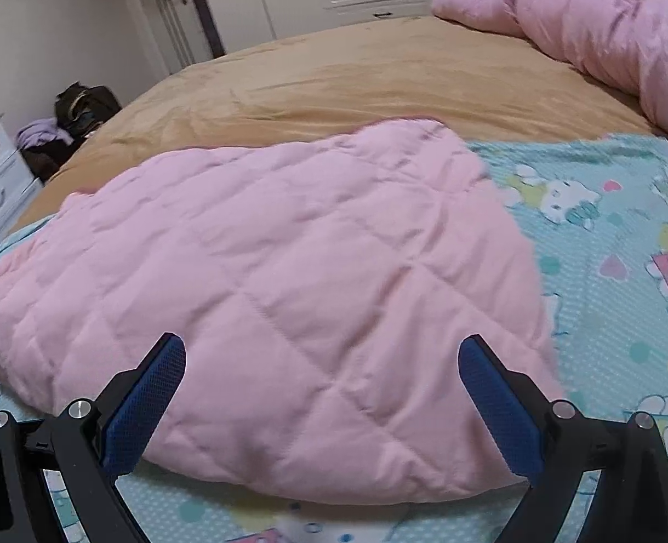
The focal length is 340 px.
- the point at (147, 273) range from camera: 7.3 inches
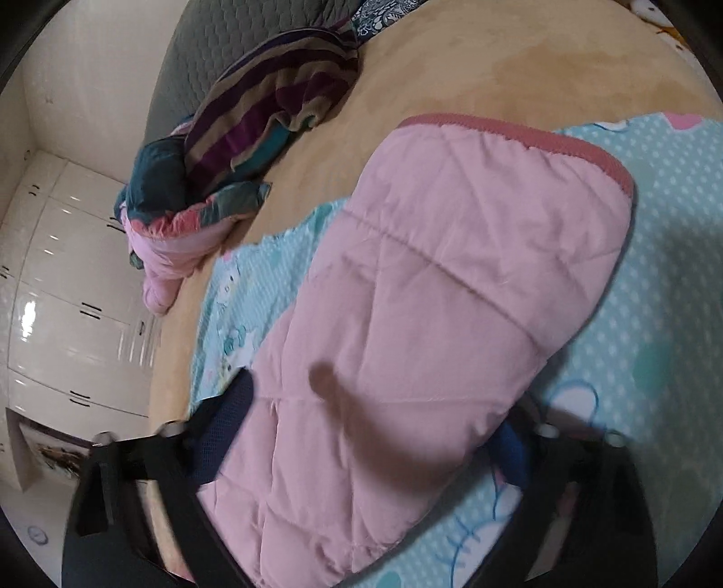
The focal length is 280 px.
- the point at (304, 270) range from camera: 8.4 inches
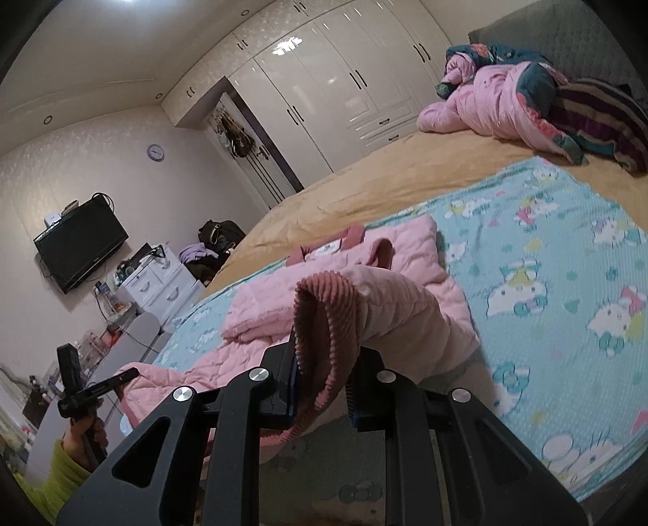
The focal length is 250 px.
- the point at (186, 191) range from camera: 98.9 inches
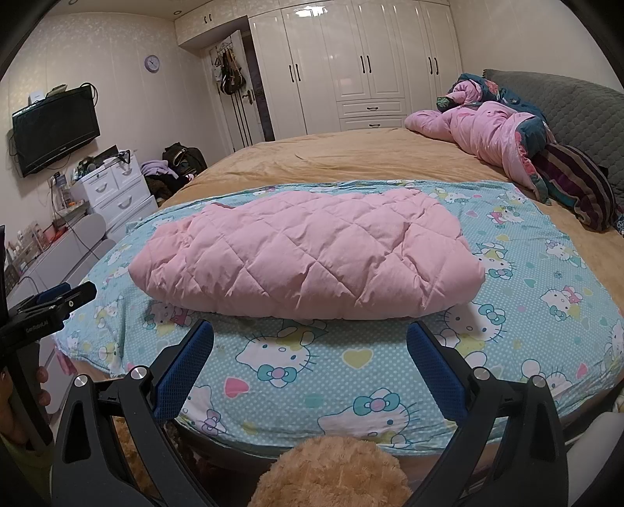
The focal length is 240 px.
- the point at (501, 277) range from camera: 12.1 inches
